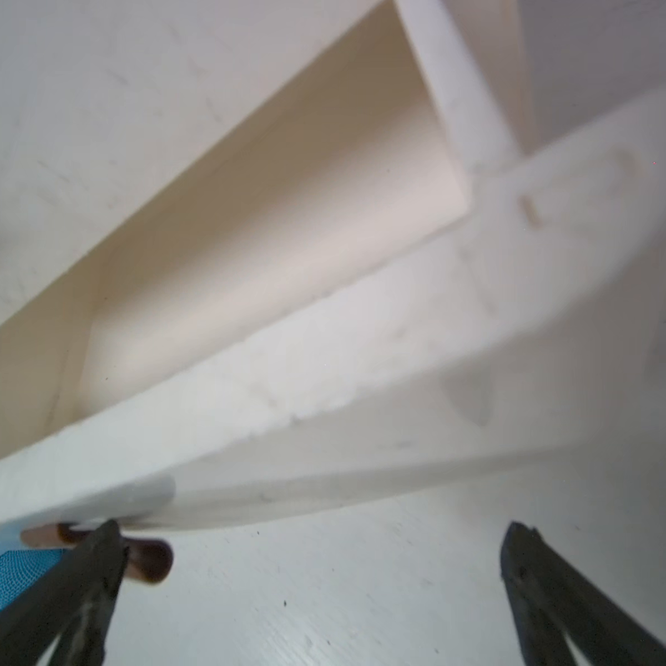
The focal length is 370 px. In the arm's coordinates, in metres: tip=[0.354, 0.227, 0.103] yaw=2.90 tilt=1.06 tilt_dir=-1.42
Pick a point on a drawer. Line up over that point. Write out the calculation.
Drawer: at (368, 315)
Going straight down, the gripper lands at: (429, 541)
Offset right in the image ~ 0.044 m (measured parallel to the ground, though from here the point appears left of the landing spot)
Offset up in the image ~ 0.025 m
Image right, in the arm's axes = (cos(yaw), sin(yaw)) = (cos(2.90), sin(2.90)) = (-0.971, 0.239)
Image up, in the arm's axes = (-sin(yaw), cos(yaw)) = (-0.239, -0.971)
Move = offset right * image right + offset up * image up = 0.044 * (-0.971, 0.239) + 0.025 * (-0.239, -0.971) = (-0.049, -0.014) m
Goal = tip + move = (0.354, 0.227) + (-0.049, -0.014) = (0.305, 0.213) m
Distance to move = sqrt((-0.049)**2 + (-0.014)**2) = 0.051 m
Lined up before the move (within 0.02 m)? 0.051 >= 0.02, so no
